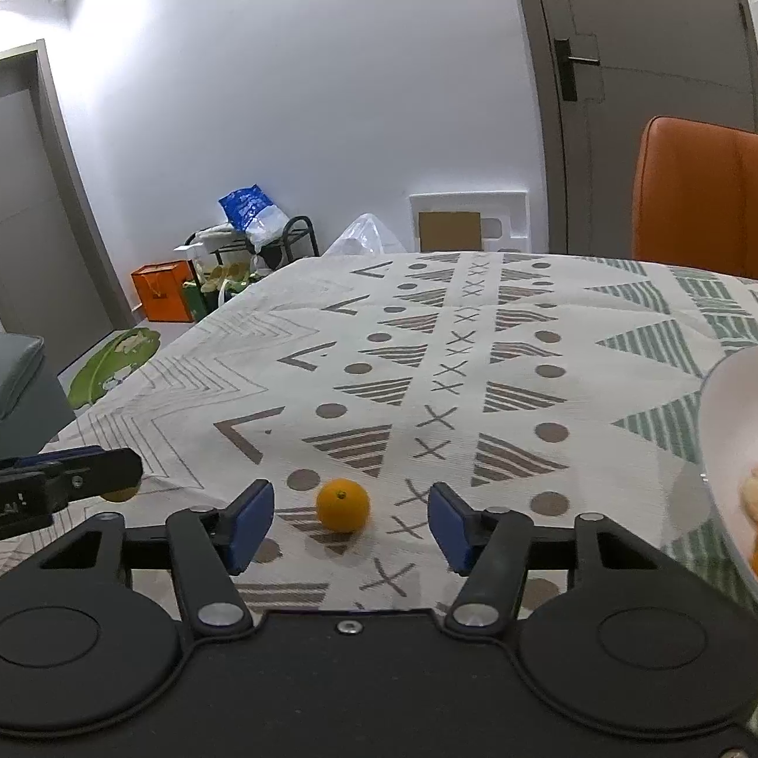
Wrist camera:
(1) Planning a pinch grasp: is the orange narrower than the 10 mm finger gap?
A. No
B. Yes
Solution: A.
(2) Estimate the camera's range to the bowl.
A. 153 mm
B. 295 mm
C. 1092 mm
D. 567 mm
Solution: A.
